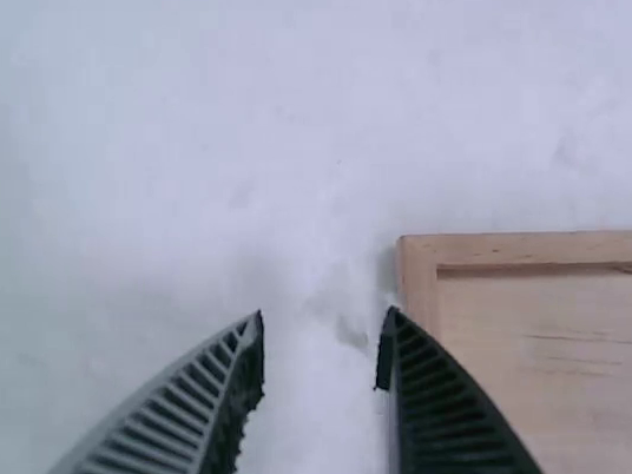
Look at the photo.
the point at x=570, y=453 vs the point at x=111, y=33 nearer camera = the point at x=570, y=453
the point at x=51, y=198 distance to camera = 17 cm
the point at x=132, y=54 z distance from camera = 18 cm
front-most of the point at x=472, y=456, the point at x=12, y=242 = the point at x=472, y=456
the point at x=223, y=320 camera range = 16 cm
